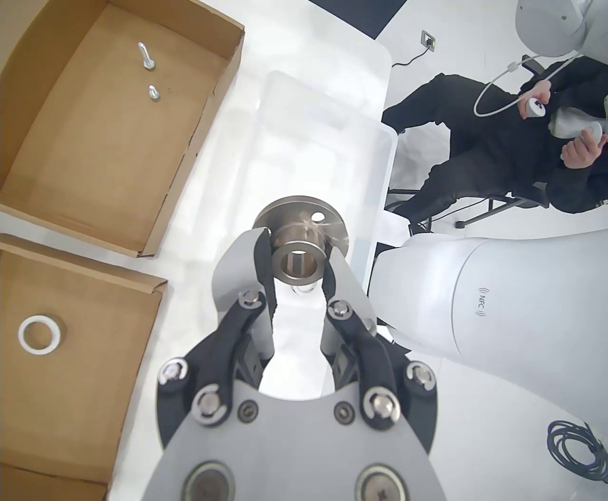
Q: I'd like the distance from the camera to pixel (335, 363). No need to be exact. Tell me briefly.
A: Approximately 90 mm.
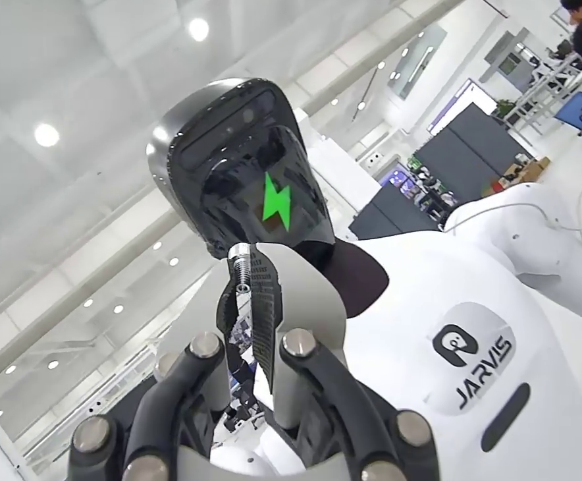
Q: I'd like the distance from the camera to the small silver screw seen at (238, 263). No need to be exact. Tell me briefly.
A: Approximately 124 mm.
